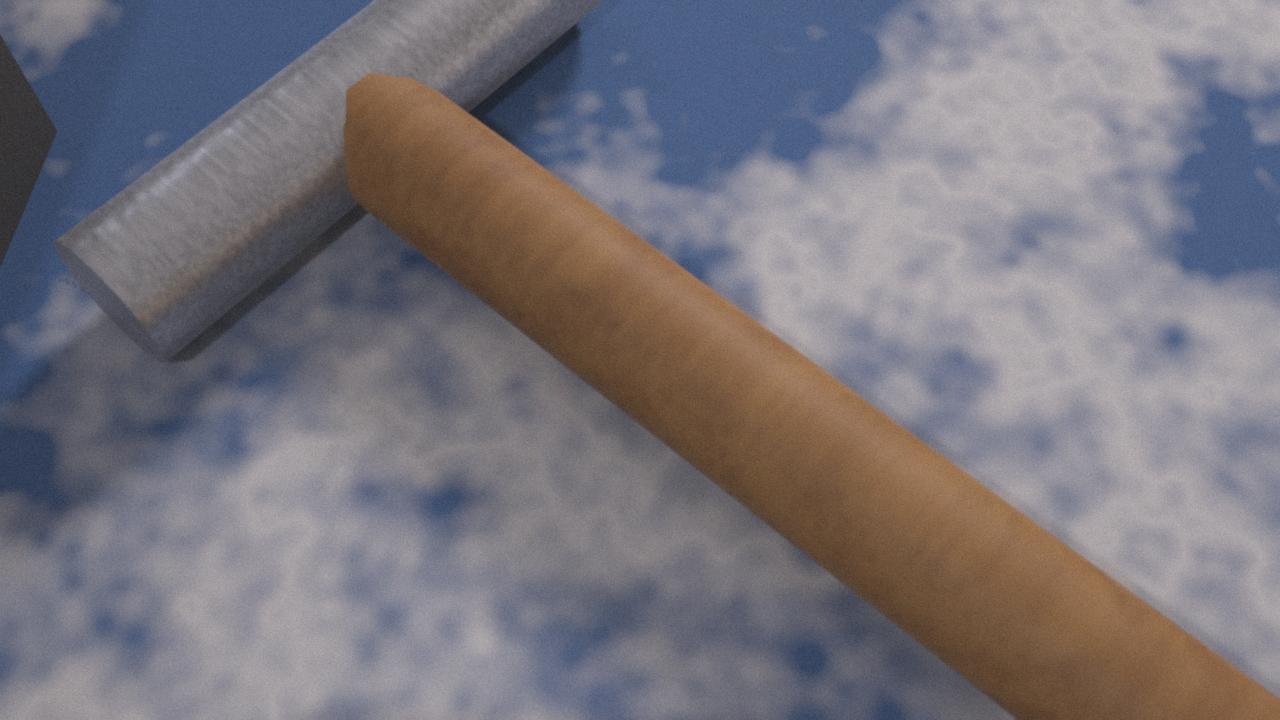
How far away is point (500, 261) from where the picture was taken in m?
0.220

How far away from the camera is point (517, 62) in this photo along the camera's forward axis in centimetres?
25.5

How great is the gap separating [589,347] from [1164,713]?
9.9 cm

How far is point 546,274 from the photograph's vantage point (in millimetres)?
216

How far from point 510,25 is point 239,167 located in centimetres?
5.8

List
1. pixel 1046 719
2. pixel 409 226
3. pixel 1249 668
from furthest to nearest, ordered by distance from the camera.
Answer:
pixel 409 226, pixel 1249 668, pixel 1046 719

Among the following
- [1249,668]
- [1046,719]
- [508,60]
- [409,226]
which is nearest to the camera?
[1046,719]

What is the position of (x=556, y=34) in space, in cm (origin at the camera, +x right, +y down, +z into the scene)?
(-1.6, -6.3, 26.1)

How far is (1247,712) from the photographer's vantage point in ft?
0.588

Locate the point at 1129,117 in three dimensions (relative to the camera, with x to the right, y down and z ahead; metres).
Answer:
(0.096, -0.048, 0.262)

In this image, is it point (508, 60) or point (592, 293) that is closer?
point (592, 293)

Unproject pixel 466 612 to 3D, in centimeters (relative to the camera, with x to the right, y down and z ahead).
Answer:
(-2.8, 4.0, 21.3)

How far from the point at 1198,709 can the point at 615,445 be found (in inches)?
3.85

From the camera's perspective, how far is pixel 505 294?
0.221 meters

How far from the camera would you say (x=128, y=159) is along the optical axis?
258mm

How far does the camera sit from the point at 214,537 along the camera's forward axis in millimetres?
219

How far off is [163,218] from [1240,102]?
0.203m

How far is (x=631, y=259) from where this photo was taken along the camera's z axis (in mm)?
216

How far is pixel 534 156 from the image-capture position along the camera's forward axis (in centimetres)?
25.8

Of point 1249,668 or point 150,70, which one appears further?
point 150,70

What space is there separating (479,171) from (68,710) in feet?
0.349

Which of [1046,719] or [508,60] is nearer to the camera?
[1046,719]

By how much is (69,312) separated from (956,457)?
158 millimetres
